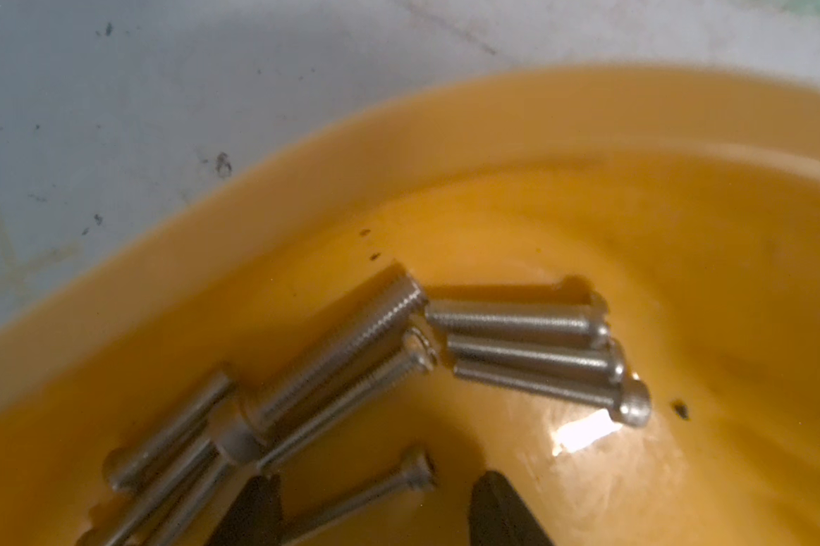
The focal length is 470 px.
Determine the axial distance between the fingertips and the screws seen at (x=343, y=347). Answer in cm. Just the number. 0.7
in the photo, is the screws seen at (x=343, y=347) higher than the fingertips yes
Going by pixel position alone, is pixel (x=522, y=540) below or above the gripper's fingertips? below
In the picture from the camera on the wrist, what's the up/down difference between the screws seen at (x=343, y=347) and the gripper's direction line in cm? 2.6 up
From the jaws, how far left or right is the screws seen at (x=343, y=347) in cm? 0.6 to the left
